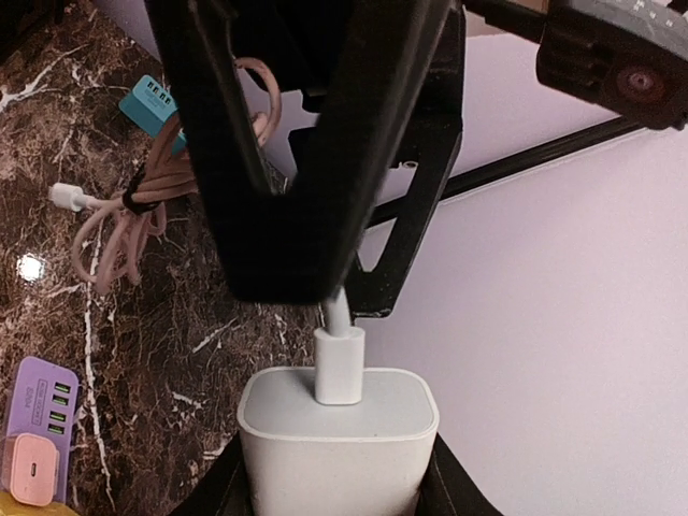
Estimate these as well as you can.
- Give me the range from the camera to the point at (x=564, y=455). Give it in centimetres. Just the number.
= 45.3
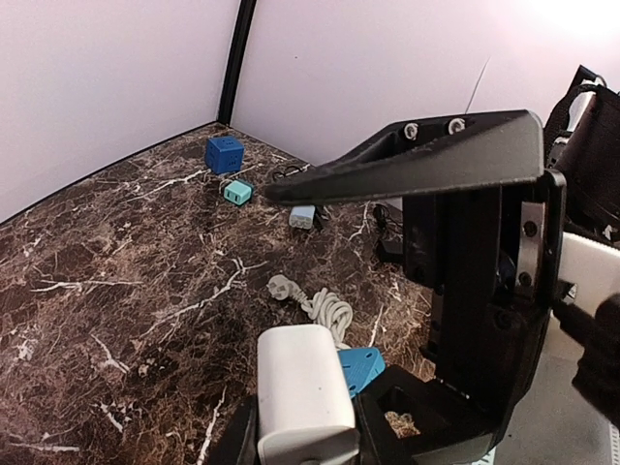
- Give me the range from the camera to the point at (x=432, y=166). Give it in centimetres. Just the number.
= 7.4
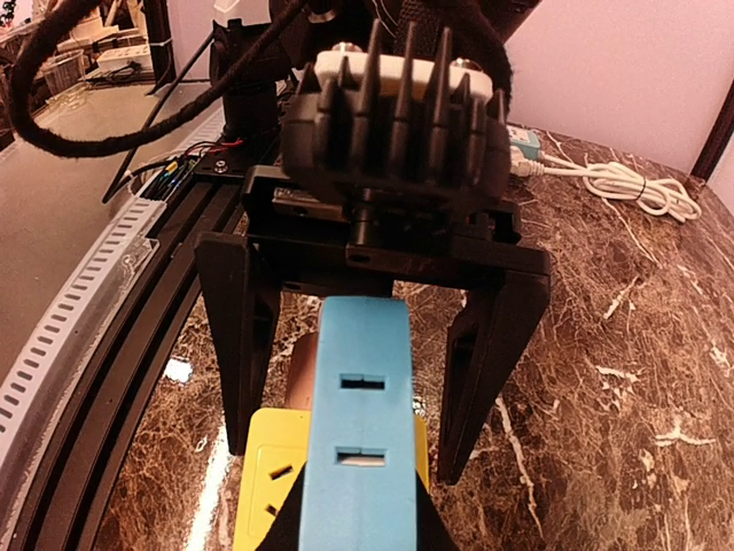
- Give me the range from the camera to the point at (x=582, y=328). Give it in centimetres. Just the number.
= 27.1
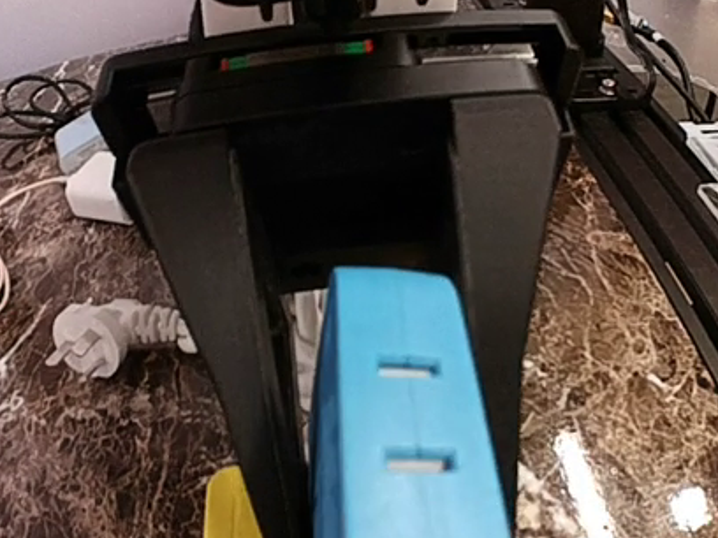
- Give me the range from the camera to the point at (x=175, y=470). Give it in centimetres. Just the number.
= 22.1
